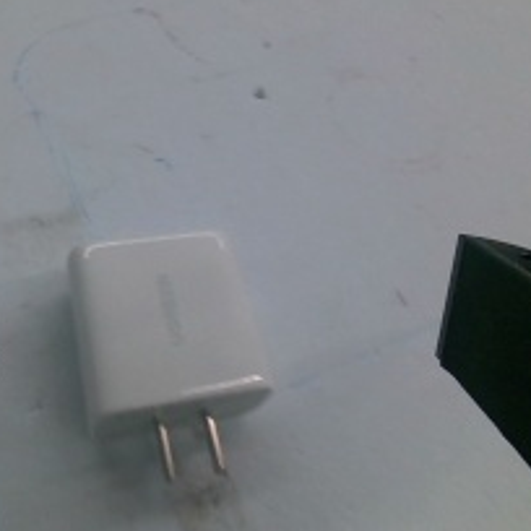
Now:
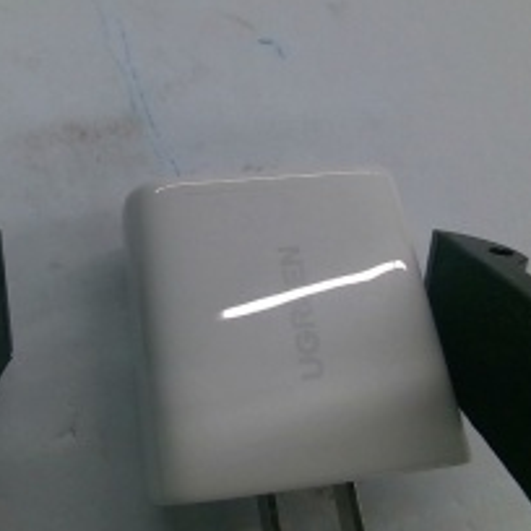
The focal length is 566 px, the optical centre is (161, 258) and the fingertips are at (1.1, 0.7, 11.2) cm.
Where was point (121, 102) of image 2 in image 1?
[65, 202]
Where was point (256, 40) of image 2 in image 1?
[152, 159]
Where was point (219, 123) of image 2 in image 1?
[130, 213]
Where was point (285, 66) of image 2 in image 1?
[171, 174]
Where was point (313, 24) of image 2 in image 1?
[191, 147]
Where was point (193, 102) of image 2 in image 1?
[112, 200]
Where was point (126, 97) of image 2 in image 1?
[68, 199]
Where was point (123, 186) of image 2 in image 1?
[68, 254]
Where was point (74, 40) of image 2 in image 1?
[33, 164]
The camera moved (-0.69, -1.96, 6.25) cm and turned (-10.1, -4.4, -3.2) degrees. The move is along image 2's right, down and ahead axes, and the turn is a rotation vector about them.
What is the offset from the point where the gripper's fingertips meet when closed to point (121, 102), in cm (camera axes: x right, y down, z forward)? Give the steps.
Match in image 1: (65, 202)
Lens distortion: small
Without the rotation = (65, 202) rotated by (10.1, 4.4, 3.2) degrees = (113, 95)
Shift in x = 113 - 121 = -8 px, too small to triangulate
Depth ≈ 12.8 cm
Right of the camera = (x - centre x) · depth / focal length = (121 - 161) · 12.8 / 566 = -0.9 cm
Down from the camera = (y - centre y) · depth / focal length = (102 - 258) · 12.8 / 566 = -3.5 cm
Offset = (right, down, depth) - fingertips = (-0.9, -3.5, 12.8) - (1.1, 0.7, 11.2) = (-2.0, -4.2, 1.6) cm
Between the fingers? no
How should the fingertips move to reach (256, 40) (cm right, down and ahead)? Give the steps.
Match in image 1: (152, 159)
Lens distortion: small
Without the rotation = (152, 159) rotated by (10.1, 4.4, 3.2) degrees = (205, 52)
Shift in x = 205 - 256 = -51 px
Pixels from centre = 205 - 161 = 44 px
Depth = (focal length · move right - pixels from centre · move ahead) / shift = (566 · (-0.69) - 44 · 6.25) / (-51) = (-390.54 - 275) / (-51) = -665.54 / (-51) = 13.0 cm
Right of the camera = (x - centre x) · depth / focal length = (256 - 161) · 13.0 / 566 = 2.2 cm
Down from the camera = (y - centre y) · depth / focal length = (40 - 258) · 13.0 / 566 = -5.0 cm
Offset = (right, down, depth) - fingertips = (2.2, -5.0, 13.0) - (1.1, 0.7, 11.2) = (1.1, -5.7, 1.8) cm
Between the fingers? no
